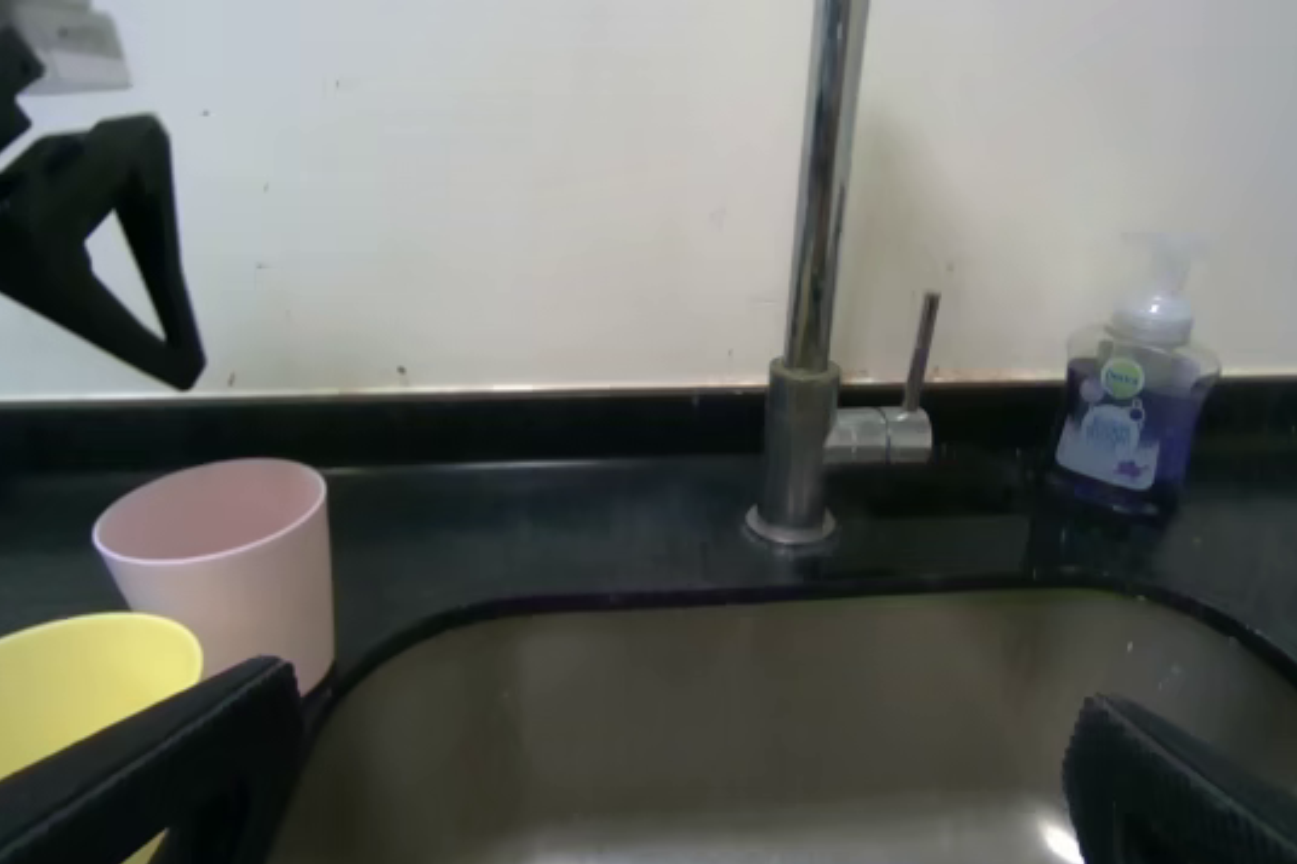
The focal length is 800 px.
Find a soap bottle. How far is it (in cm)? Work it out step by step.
Pixel: (1140, 373)
Opposite edges: (1096, 503), (1182, 238)
Size in the image = √((1182 - 1096)² + (503 - 238)²) = 279 px
Physical size ≈ 16.0 cm
Depth = focal length · physical size / size in the image = 800 · 16.0 / 279 = 45.9 cm
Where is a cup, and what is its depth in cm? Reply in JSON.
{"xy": [243, 511], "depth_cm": 32.1}
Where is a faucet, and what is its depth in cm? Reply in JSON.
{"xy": [819, 434], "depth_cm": 40.9}
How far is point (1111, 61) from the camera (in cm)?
45.3
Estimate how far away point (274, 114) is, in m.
0.407
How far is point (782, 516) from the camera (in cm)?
43.0
